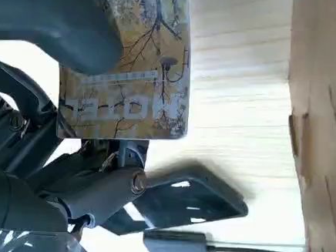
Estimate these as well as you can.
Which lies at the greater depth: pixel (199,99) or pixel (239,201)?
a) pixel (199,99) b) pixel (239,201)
b) pixel (239,201)
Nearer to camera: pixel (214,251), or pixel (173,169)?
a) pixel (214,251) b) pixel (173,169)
b) pixel (173,169)
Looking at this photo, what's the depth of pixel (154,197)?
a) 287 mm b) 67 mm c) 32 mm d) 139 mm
a) 287 mm
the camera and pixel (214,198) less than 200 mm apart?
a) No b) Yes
a) No
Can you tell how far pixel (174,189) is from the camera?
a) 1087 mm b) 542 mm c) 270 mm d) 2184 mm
c) 270 mm
